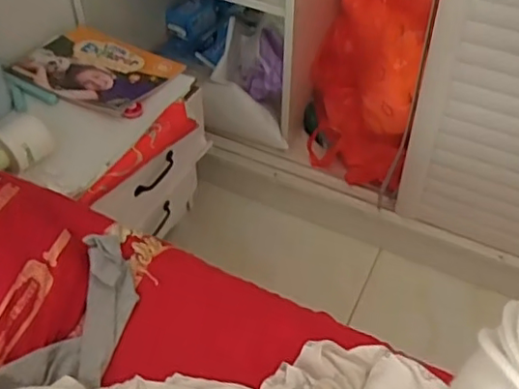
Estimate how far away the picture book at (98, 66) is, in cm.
120.1
